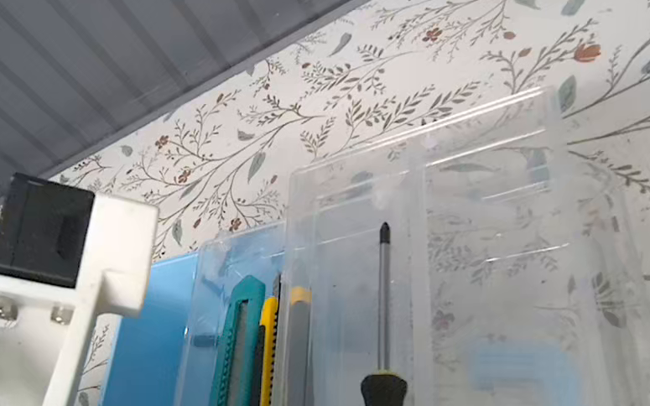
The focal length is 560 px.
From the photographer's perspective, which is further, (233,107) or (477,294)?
(233,107)

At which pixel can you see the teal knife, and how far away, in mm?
(239, 355), 310 mm

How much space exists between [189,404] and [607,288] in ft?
0.951

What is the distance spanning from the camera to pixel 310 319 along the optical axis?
27.6 cm

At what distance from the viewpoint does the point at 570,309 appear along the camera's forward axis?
33.1cm

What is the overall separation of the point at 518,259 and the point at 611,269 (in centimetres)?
5.0

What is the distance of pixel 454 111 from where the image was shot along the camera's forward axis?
17.95 inches

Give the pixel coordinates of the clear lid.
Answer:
[514, 233]

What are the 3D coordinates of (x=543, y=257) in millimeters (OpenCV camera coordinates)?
(129, 34, 356)

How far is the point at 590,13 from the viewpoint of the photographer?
1.470 ft

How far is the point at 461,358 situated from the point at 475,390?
0.069ft

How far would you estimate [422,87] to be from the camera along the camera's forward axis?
48.6 cm

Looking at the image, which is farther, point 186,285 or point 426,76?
point 426,76

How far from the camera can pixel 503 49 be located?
468 mm

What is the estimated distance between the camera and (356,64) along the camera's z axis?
0.541 meters

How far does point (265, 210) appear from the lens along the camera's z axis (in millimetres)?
494

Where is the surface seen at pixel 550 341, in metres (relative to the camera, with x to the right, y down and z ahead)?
(0.125, 0.075, 0.326)

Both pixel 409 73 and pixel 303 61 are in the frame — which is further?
pixel 303 61

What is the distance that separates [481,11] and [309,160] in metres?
0.175
